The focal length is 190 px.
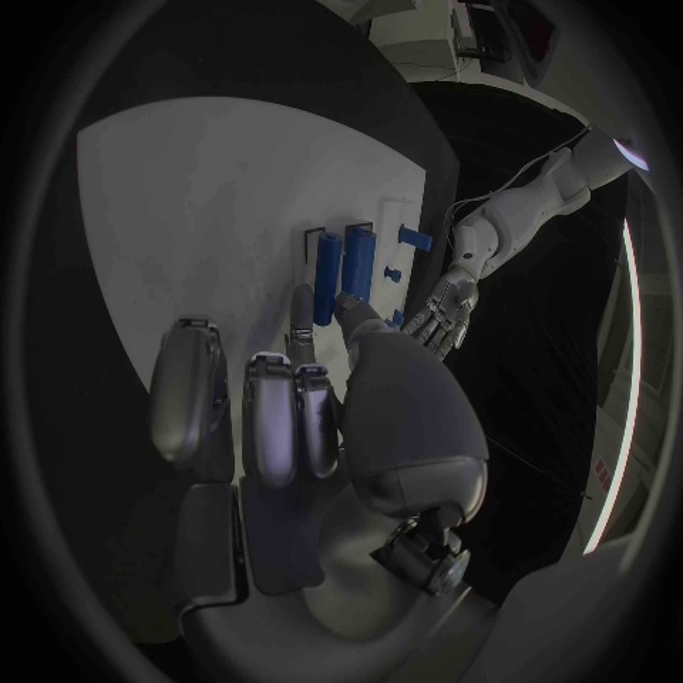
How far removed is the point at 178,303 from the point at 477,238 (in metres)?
0.436

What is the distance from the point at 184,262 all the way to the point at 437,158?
0.449 metres

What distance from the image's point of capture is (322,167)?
0.122 m

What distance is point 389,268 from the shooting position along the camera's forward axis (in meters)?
0.249

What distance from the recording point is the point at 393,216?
0.701 ft

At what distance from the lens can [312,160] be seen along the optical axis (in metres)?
0.114

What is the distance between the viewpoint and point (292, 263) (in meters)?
0.136

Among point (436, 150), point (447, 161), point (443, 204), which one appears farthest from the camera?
point (443, 204)

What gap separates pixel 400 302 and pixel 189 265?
0.325m

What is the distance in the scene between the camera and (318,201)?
0.432 feet

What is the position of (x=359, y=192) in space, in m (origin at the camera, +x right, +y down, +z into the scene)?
(0.021, -0.113, 0.161)

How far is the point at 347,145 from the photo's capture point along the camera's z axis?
5.15 inches

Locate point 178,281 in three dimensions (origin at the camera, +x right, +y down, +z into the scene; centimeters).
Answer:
(-8.4, -2.5, 7.9)

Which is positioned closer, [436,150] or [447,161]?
[436,150]

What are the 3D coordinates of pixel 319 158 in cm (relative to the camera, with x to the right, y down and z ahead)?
(-1.3, -10.9, 11.8)

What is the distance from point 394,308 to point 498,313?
0.744m

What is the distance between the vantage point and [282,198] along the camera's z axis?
4.32 inches

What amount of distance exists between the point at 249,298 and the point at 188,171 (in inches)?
2.86

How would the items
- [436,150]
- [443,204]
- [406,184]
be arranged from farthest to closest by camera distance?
[443,204], [436,150], [406,184]

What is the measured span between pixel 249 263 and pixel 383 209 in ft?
0.520

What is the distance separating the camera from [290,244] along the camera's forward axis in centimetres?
12.8

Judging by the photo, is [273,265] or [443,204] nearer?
[273,265]

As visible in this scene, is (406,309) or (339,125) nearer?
(339,125)
